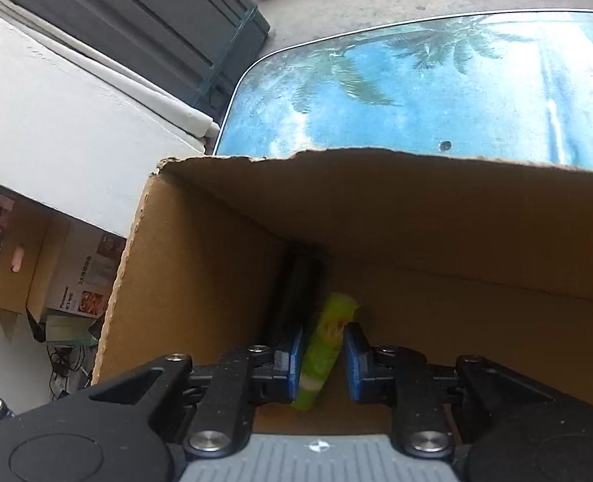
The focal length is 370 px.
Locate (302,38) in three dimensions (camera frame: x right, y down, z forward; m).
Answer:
(0.012, -0.619, 1.025)

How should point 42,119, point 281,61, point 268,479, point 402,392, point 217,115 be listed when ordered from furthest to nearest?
point 217,115, point 42,119, point 281,61, point 402,392, point 268,479

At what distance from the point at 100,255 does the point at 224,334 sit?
1026 millimetres

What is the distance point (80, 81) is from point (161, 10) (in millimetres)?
302

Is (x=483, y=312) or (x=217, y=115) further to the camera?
(x=217, y=115)

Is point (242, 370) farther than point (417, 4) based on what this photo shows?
No

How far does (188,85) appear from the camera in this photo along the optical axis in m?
0.934

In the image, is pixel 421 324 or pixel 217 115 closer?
pixel 421 324

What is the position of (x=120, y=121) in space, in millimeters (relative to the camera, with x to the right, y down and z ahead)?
(-410, -274, 766)

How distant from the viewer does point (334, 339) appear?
17.8 centimetres

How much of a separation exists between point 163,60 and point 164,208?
35.85 inches

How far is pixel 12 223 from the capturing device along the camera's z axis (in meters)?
0.760

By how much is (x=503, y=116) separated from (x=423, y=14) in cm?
85.4

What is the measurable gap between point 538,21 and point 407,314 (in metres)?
0.221

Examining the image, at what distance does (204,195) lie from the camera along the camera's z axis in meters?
0.137

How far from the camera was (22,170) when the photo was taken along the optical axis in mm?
605

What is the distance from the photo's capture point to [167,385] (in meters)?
0.075

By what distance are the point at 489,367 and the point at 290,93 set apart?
0.849 feet

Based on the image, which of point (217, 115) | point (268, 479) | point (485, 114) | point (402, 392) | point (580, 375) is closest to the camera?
point (268, 479)

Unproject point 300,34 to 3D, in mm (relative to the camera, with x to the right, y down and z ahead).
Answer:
(6, -640, 1035)

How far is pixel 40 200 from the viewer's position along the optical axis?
0.653m

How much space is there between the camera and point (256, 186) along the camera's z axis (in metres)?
0.118

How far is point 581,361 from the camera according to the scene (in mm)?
130
